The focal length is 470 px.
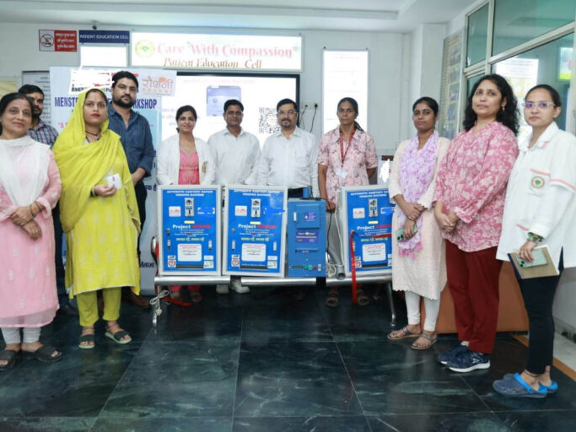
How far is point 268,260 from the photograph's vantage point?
11.0 ft

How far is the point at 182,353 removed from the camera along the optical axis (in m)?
2.83

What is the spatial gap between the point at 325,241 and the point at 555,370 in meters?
1.57

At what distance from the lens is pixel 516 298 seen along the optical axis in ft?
10.2

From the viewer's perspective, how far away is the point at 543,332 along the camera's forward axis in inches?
88.3

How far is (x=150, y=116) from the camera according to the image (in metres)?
3.98

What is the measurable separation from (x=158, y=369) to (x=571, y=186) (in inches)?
88.3

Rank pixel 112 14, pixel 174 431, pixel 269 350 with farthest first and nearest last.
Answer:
pixel 112 14 → pixel 269 350 → pixel 174 431

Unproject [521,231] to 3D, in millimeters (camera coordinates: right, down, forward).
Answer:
(1090, 73, 2224)

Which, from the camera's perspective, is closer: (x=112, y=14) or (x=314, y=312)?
(x=314, y=312)

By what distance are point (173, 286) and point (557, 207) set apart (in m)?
2.84

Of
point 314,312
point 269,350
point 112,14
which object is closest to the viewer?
point 269,350

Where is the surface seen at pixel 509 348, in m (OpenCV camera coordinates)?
(1.37, 0.82, 2.93)

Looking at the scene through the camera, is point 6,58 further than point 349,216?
Yes

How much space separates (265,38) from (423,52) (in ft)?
6.64

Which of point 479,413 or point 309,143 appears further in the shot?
point 309,143

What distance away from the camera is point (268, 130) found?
6.33m

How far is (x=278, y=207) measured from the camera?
10.9ft

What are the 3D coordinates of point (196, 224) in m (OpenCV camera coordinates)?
(-0.64, 0.06, 3.33)

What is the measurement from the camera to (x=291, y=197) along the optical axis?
410 cm

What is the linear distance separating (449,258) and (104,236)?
204cm

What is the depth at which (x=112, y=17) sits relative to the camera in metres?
5.71

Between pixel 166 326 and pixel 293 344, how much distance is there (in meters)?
0.93
